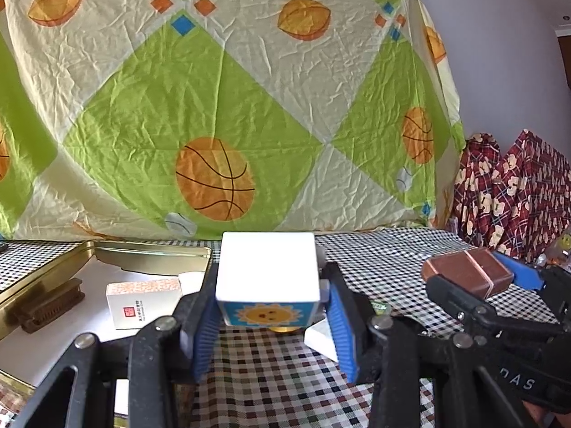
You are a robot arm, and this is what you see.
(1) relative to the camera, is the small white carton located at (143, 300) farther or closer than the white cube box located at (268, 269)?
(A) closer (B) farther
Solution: (B) farther
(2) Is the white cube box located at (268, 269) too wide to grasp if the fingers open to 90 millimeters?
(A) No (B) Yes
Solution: (A) No
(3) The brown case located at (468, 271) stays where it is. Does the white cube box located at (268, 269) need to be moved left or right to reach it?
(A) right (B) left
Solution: (A) right
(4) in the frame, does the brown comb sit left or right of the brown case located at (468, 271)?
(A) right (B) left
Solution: (B) left
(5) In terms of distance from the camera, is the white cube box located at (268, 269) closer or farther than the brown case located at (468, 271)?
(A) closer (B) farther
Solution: (A) closer
